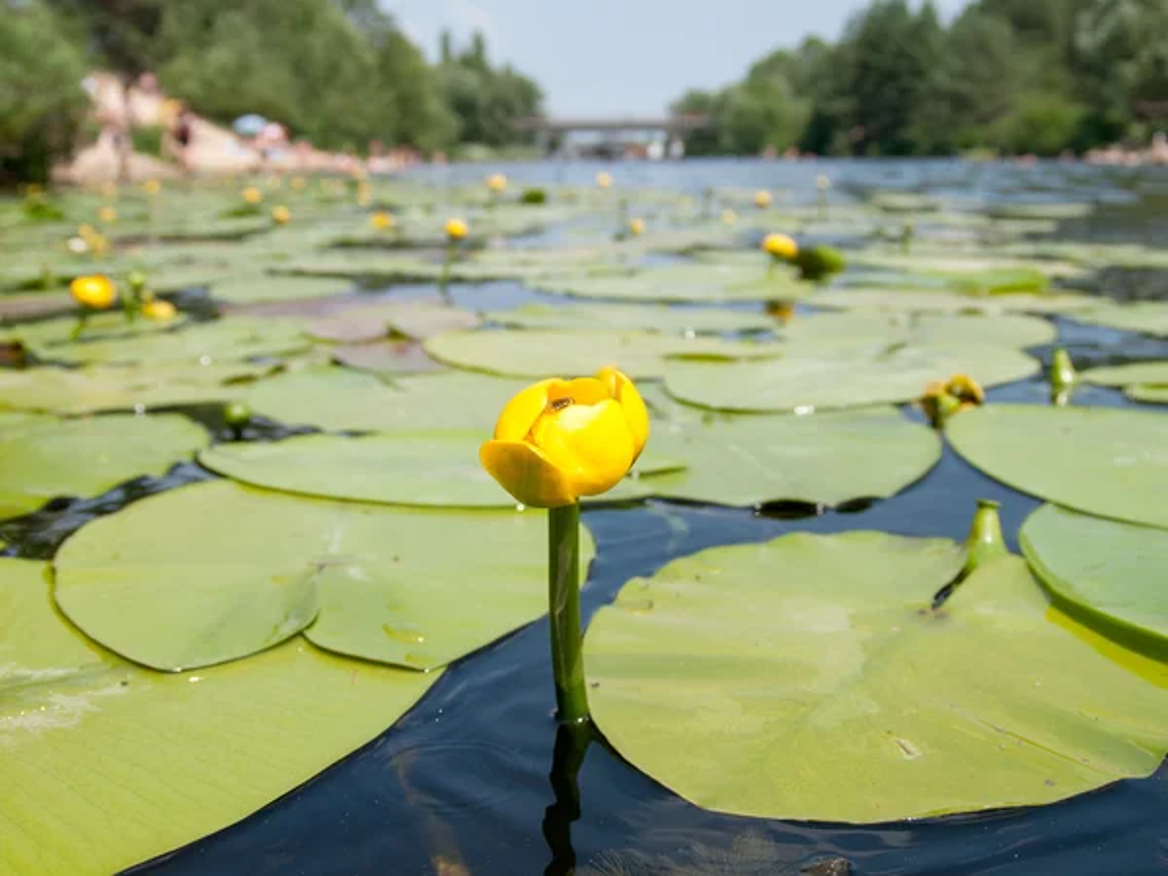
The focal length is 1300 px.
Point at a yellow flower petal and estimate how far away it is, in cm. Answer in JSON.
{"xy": [526, 474], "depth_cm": 37.3}
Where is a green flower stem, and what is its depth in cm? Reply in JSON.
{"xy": [565, 612], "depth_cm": 40.7}
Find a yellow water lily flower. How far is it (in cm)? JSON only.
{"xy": [567, 438], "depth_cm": 37.1}
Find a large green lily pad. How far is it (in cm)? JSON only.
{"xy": [296, 575], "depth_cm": 53.3}
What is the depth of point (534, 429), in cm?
38.1
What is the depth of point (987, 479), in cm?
67.9
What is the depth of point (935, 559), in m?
0.540
